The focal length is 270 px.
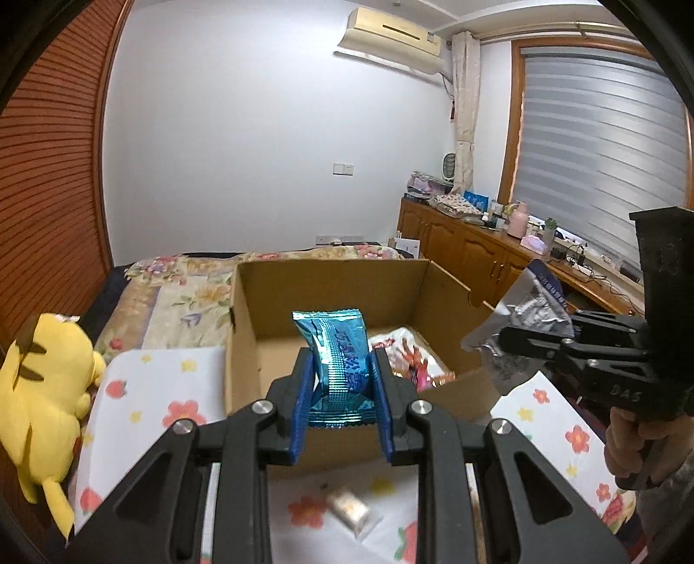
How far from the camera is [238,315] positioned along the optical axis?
0.856 feet

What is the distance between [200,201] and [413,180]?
175.3 centimetres

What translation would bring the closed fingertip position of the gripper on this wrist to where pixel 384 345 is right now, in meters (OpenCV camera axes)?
(0.059, 0.050, 0.254)

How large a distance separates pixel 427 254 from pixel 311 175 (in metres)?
1.10

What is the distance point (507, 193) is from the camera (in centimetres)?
165.0

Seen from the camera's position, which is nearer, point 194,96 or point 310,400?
point 310,400

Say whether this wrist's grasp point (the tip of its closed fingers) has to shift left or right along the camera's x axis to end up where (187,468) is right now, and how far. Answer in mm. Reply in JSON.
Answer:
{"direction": "left", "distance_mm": 42}

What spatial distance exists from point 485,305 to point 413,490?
23.9 cm

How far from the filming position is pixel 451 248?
5.808 ft

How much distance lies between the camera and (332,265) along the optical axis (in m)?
0.37

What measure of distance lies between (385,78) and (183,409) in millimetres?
2389

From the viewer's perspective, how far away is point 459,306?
14.10 inches

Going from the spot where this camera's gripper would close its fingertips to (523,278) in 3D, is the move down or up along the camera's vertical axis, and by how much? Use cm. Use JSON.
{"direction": "up", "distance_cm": 4.1}

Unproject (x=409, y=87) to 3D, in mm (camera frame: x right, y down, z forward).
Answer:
(553, -1707, 1757)

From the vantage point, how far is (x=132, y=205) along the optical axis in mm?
1467

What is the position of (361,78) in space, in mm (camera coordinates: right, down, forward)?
(127, -1642, 1614)

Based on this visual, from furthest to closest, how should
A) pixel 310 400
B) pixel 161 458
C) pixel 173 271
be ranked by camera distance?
pixel 173 271 > pixel 310 400 > pixel 161 458

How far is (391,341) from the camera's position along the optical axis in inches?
15.35

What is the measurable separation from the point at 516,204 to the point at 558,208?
12.88 inches

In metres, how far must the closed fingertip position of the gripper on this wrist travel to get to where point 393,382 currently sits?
0.04

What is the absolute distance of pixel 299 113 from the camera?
1633 millimetres

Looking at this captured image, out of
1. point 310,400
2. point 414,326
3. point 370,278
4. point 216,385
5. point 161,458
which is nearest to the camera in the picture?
point 161,458

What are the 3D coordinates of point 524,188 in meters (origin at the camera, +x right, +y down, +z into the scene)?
(1.323, -0.728, 1.537)

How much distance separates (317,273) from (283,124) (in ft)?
5.81

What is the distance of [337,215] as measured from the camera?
7.088 ft

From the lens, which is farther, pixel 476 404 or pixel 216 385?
pixel 216 385
